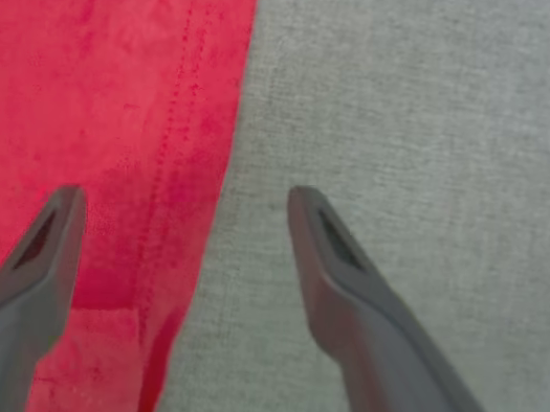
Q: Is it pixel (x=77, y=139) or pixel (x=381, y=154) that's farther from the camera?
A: pixel (x=381, y=154)
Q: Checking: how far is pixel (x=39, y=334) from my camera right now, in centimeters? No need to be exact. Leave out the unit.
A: 8
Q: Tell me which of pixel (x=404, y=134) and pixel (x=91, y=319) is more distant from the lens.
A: pixel (x=404, y=134)
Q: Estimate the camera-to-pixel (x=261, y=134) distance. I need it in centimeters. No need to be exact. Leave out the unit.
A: 14
